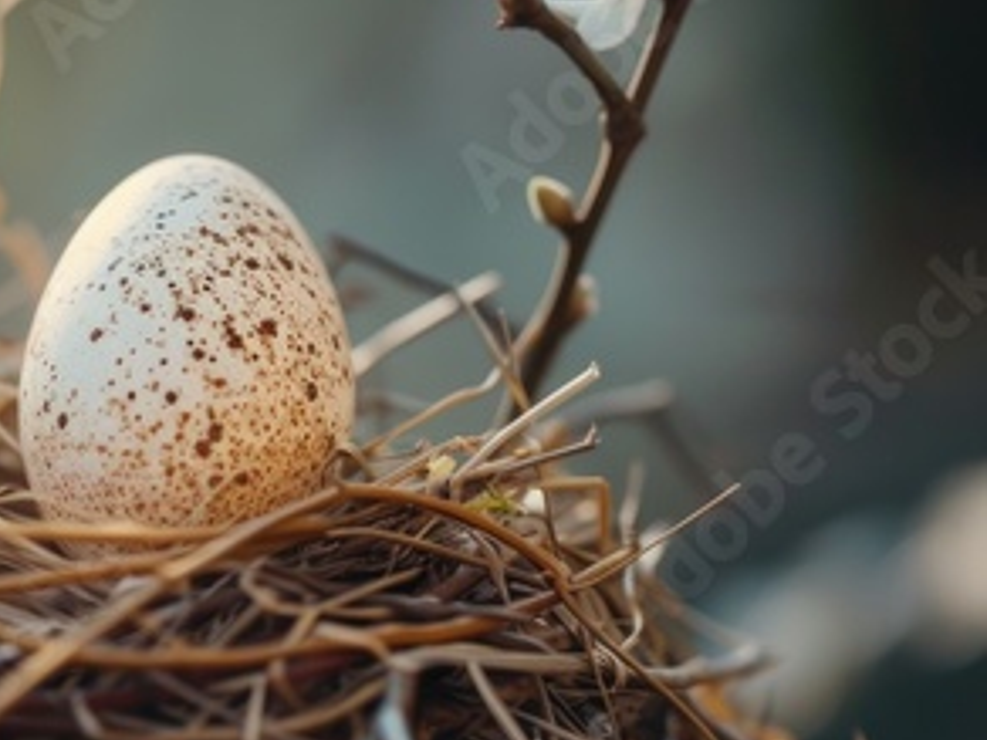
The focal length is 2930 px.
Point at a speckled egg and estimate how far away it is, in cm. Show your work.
Pixel: (184, 356)
Edges: (133, 518), (241, 167)
Size in the image = sqrt((241 - 133)^2 + (518 - 167)^2) = 367 px
Real size: about 4.3 cm
Distance from the camera = focal length * real size / size in the image = 2930 * 4.3 / 367 = 34.3 cm
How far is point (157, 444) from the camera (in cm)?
33.4
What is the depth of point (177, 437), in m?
0.334
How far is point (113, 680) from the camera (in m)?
0.287
